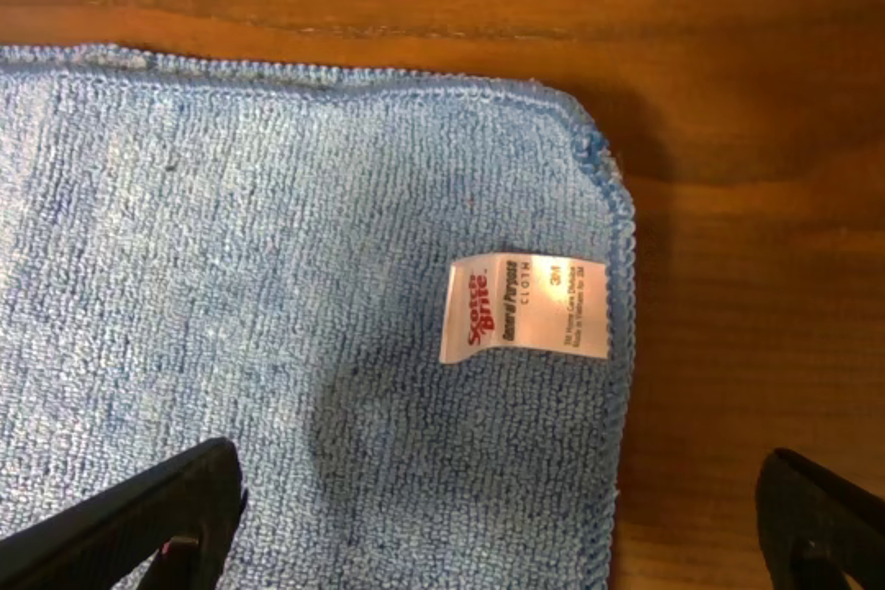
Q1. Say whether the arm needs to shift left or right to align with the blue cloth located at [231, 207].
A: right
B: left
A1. B

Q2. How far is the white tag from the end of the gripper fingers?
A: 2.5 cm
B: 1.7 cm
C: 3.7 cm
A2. C

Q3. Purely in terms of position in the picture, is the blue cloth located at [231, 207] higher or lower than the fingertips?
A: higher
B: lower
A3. A

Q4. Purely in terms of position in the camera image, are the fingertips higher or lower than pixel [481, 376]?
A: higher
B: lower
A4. B

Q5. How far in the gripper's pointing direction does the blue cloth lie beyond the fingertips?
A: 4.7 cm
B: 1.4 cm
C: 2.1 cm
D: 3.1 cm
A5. A

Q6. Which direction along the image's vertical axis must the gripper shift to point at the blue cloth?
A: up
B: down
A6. A

